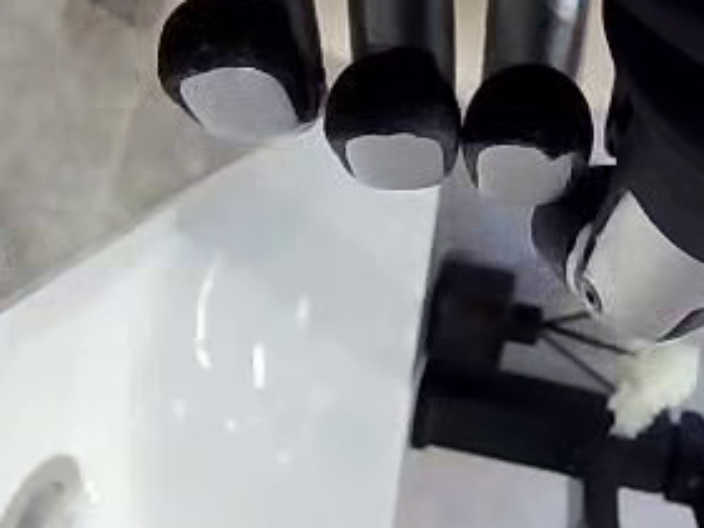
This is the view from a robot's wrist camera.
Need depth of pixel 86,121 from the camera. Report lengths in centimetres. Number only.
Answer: 14.6
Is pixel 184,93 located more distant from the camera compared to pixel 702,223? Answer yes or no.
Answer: Yes
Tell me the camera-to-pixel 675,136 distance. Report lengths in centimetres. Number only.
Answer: 7.3
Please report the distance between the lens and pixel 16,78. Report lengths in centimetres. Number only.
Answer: 12.6
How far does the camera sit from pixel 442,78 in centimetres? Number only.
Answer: 11.7
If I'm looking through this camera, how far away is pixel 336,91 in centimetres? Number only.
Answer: 11.8
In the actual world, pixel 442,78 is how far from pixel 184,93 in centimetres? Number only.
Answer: 3.8
